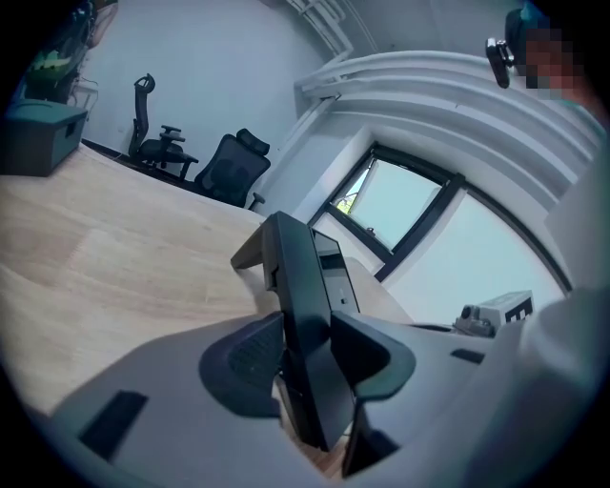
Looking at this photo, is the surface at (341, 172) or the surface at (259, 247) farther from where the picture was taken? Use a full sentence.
As for the surface at (341, 172) and the surface at (259, 247), the farther away is the surface at (341, 172).
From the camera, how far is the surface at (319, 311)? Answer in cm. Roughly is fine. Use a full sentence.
The surface at (319, 311) sits 11 cm from the camera.
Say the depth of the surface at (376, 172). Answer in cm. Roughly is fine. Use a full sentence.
The depth of the surface at (376, 172) is 136 cm.
